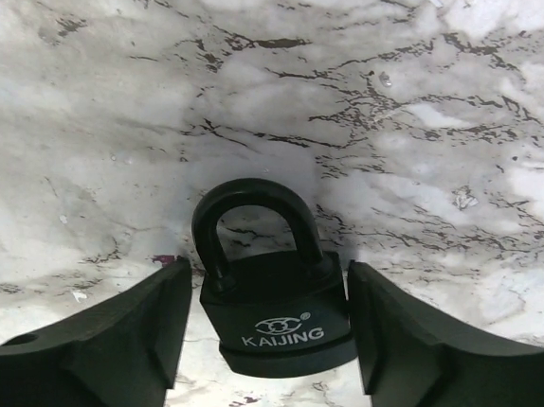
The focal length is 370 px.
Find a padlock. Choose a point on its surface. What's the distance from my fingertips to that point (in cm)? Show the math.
Where the fingertips would meet: at (269, 270), depth ≈ 14.9 cm
Padlock: at (276, 304), depth ≈ 12.7 cm
Ahead = object depth − fingertip depth = 12.7 − 14.9 = -2.2 cm
Right of the fingertips ≈ 0.3 cm
Down from the fingertips ≈ 0.9 cm
Distance = √(ahead² + right² + down²) = √((-2.2)² + 0.3² + 0.9²) = 2.4 cm
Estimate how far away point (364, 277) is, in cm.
12.3
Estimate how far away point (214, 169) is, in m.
0.121
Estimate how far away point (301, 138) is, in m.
0.115
